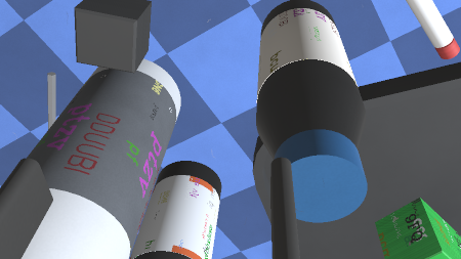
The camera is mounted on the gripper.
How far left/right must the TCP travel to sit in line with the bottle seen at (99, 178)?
3.8 cm left
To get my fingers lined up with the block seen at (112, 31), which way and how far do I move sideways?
4.7 cm left
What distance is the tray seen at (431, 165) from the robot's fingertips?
22.7 cm
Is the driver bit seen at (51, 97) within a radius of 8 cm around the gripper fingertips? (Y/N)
N
